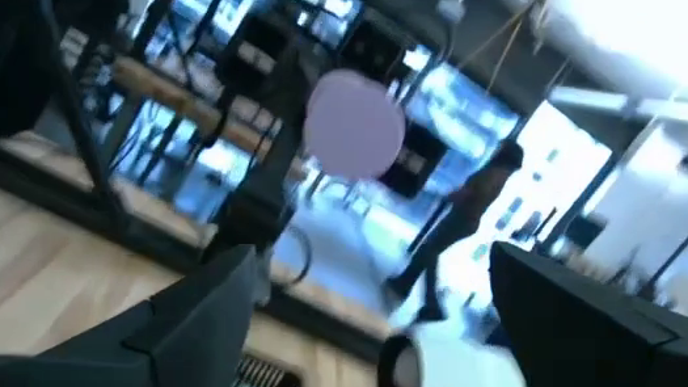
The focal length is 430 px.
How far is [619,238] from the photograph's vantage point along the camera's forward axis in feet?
13.20

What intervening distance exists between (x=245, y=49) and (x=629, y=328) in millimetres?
311

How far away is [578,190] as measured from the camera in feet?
13.98

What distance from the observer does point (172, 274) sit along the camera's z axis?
56.9 centimetres

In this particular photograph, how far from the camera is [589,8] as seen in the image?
3522 millimetres

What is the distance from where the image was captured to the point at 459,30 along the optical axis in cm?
381.1

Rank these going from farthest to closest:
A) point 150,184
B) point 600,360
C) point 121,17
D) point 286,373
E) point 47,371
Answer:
point 150,184 → point 121,17 → point 286,373 → point 600,360 → point 47,371

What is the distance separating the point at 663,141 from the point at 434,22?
246.0 cm

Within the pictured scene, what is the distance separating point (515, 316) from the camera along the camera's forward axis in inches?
3.71

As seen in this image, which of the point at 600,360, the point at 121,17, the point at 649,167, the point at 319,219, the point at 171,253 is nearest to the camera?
the point at 600,360

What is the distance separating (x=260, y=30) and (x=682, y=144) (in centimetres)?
492.2

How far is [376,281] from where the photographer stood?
3221 millimetres

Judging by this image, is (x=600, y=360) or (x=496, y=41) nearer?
(x=600, y=360)

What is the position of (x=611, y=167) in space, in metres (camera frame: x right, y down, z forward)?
(2.596, -0.255, 4.144)

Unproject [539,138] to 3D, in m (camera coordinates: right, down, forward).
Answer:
(1.885, -0.533, 4.131)

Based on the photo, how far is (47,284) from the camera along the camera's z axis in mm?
434

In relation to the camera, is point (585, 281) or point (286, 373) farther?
point (286, 373)

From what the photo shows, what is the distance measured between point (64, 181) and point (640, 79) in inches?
174.78

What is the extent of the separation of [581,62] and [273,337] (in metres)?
4.30

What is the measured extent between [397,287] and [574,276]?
3472 millimetres

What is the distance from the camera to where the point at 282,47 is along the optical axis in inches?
12.67

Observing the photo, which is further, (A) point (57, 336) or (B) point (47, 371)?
(A) point (57, 336)

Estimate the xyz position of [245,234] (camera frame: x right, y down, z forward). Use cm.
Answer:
(-13.1, 5.4, 56.8)
